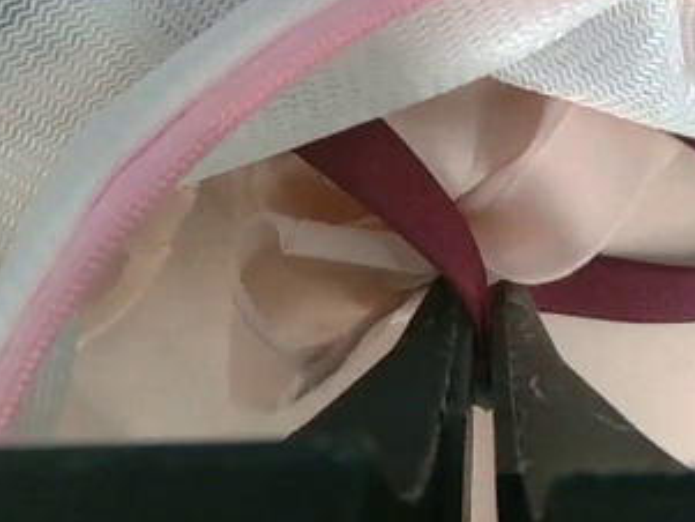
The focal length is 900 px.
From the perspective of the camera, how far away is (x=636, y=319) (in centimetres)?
14.0

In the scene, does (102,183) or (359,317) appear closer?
(102,183)

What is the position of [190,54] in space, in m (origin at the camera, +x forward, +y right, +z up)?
(0.103, -0.017, 0.023)

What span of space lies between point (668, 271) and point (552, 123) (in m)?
0.03

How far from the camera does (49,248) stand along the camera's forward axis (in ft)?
0.35

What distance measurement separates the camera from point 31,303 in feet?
0.35

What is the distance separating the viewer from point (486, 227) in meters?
0.13

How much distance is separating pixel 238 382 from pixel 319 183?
0.03 m

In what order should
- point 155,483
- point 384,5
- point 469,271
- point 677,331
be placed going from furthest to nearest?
point 677,331 → point 469,271 → point 384,5 → point 155,483

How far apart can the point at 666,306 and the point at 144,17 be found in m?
0.09

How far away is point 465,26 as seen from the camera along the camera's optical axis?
0.10 metres

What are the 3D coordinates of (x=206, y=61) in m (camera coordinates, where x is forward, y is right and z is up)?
(0.100, -0.015, 0.022)

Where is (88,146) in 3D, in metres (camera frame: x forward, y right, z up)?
(0.107, -0.029, 0.013)

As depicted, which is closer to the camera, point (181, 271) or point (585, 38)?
point (585, 38)

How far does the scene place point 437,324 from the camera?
0.12 meters

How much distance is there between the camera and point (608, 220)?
13.2 cm

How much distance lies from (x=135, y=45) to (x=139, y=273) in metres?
0.03

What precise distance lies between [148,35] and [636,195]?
0.07 metres

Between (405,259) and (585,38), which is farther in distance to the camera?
(405,259)

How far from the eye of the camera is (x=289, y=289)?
0.13 metres

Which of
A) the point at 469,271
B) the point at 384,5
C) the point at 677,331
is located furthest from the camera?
the point at 677,331

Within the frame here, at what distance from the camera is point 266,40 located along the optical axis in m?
0.10
